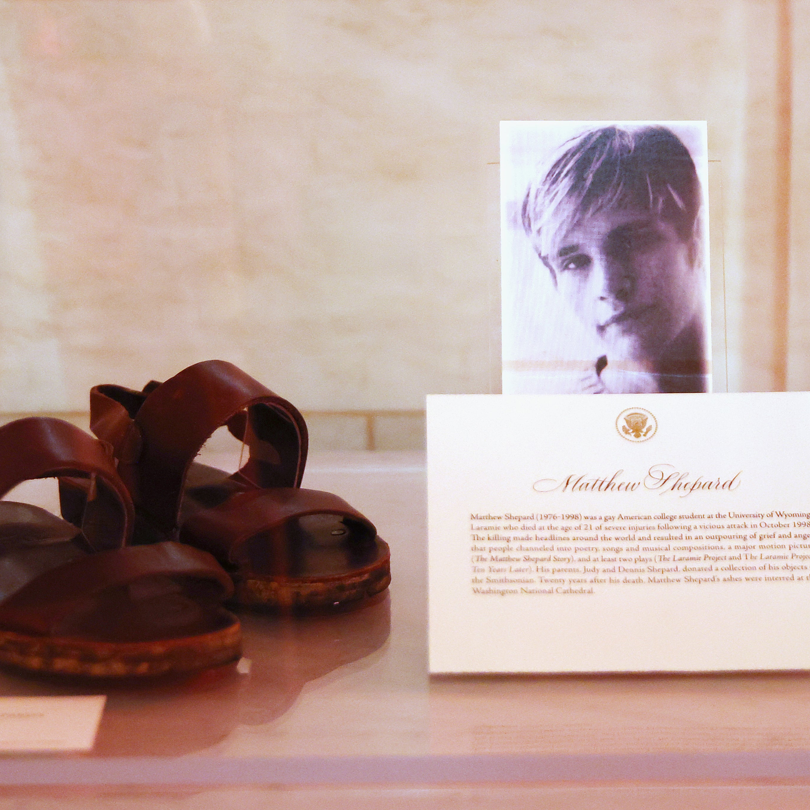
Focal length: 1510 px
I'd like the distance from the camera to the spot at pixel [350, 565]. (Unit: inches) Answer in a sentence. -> The spot at pixel [350, 565] is at a depth of 32.0 in.
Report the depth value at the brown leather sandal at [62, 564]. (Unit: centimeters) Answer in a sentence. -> In this image, the depth of the brown leather sandal at [62, 564] is roughly 75.9 cm.
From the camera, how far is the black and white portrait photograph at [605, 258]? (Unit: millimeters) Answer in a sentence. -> The black and white portrait photograph at [605, 258] lies at roughly 844 mm from the camera.
